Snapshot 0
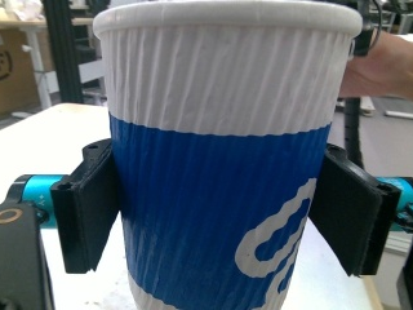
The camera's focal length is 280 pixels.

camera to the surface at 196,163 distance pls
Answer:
about 6.4 cm
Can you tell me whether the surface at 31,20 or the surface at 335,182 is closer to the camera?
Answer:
the surface at 335,182
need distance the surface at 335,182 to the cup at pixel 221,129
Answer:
about 4.6 cm
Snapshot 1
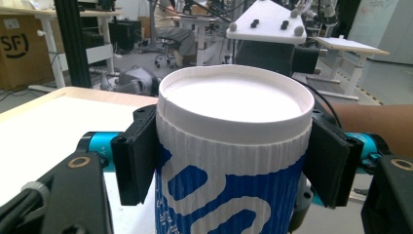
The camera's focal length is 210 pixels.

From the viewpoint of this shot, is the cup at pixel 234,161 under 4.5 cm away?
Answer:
no
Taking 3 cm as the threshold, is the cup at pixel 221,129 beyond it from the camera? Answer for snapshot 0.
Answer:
yes
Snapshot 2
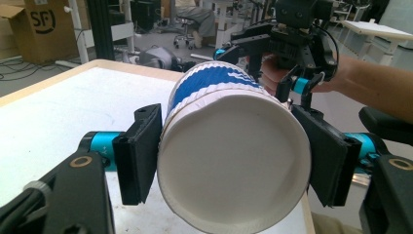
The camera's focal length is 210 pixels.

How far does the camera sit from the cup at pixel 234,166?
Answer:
about 8.1 cm
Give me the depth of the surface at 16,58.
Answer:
about 222.2 cm
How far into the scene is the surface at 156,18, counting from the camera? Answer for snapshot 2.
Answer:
about 437.7 cm
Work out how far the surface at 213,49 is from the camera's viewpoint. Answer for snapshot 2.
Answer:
about 337.5 cm
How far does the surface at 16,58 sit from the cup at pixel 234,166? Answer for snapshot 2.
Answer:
about 301.1 cm
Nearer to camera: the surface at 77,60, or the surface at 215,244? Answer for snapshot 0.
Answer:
the surface at 215,244
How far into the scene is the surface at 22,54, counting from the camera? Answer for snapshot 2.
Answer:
about 212.1 cm
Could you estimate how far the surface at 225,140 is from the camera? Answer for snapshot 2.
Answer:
about 7.8 cm
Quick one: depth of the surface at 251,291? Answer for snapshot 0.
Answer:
about 7.9 cm
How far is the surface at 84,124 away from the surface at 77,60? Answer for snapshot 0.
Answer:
about 93.8 cm
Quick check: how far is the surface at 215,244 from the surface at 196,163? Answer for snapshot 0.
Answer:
about 2.2 cm
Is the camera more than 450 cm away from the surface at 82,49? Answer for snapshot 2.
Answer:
no
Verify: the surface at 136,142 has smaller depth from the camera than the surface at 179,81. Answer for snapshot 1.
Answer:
yes
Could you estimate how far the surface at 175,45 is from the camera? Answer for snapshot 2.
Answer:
about 327.3 cm
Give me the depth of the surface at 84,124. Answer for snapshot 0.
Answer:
about 50.2 cm
